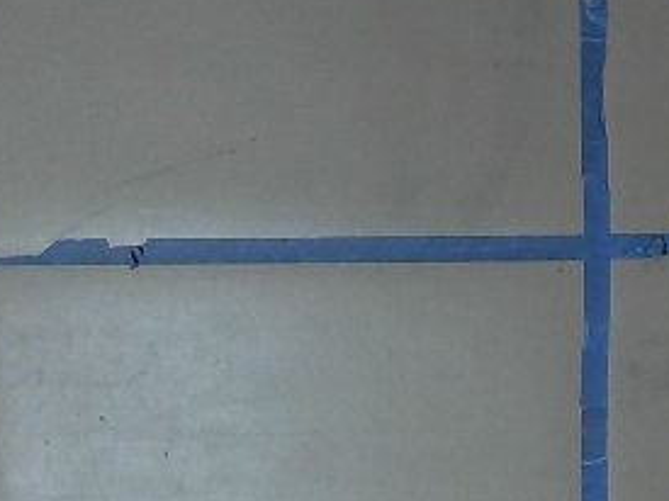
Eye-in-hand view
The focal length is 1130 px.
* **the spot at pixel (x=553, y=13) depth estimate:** 42.4 cm
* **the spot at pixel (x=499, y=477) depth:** 43.9 cm
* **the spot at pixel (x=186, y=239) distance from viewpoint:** 45.8 cm
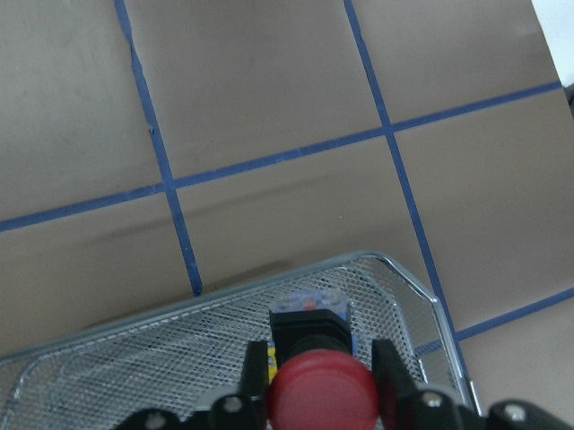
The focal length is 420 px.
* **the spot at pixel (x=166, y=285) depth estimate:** 39.6 cm
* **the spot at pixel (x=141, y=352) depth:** 37.6 cm
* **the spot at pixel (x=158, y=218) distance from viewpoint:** 40.3 cm
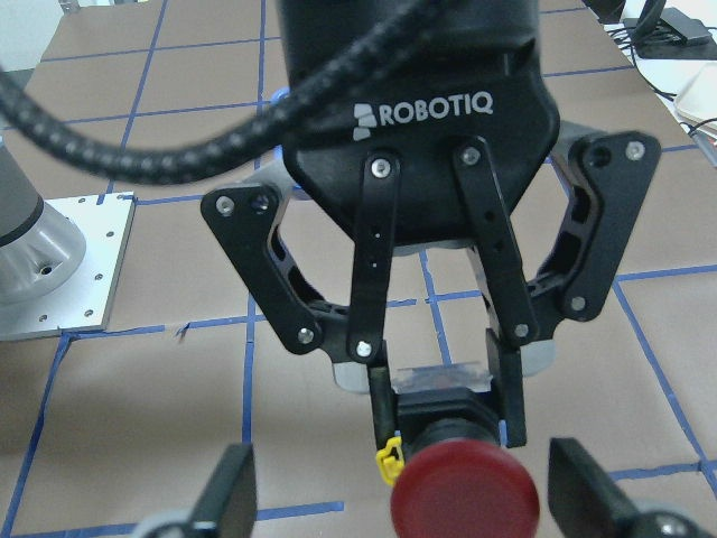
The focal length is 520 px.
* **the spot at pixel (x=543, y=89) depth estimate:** 14.8 cm
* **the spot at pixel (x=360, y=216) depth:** 15.6 cm
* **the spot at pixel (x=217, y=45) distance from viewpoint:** 112.1 cm
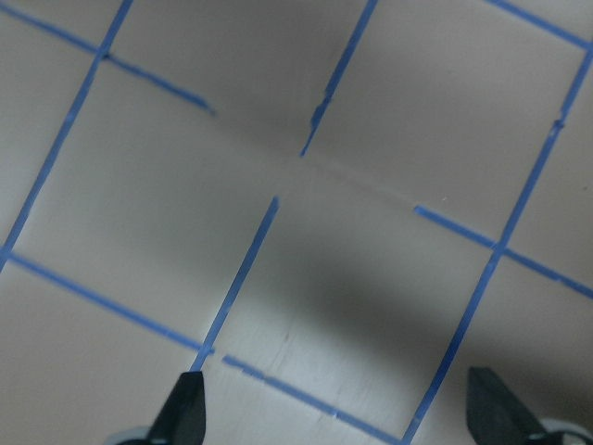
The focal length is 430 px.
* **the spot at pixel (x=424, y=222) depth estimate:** 46.1 cm
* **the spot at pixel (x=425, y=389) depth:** 47.0 cm
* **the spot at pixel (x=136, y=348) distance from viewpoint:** 47.7 cm
